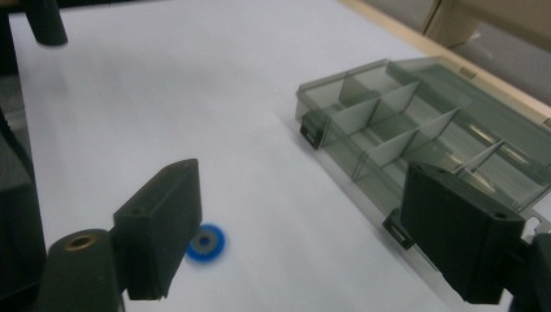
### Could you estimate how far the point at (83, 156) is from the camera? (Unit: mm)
Looks like 249 millimetres.

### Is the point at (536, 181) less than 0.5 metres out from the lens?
yep

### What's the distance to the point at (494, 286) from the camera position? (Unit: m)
About 0.068 metres from the camera.

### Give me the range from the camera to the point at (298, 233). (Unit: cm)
The depth is 22.2 centimetres.

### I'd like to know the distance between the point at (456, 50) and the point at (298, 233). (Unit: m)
approx 2.163 metres

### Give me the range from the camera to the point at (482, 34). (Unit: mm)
I'd say 2034 millimetres.

